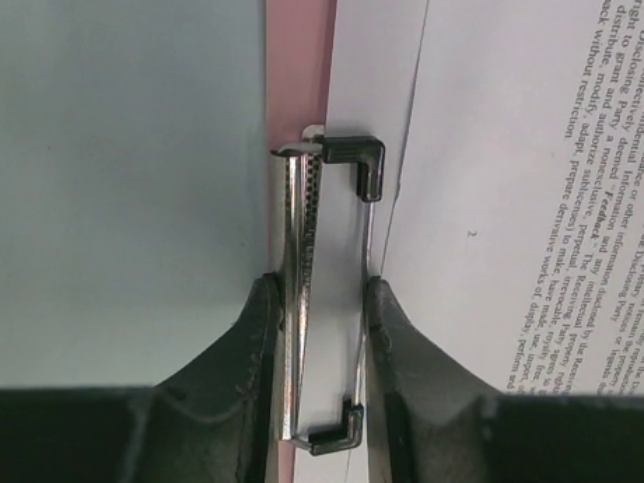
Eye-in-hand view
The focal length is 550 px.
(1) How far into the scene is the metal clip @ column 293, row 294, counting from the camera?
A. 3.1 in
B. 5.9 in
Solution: B
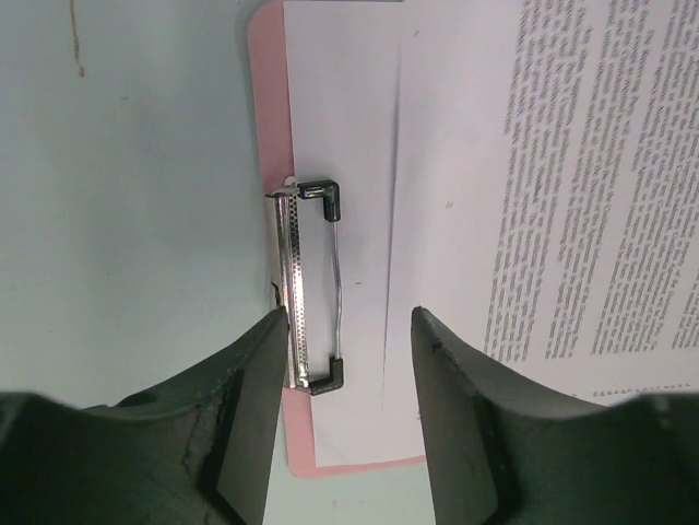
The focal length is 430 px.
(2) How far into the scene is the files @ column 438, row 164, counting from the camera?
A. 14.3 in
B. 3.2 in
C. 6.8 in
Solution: C
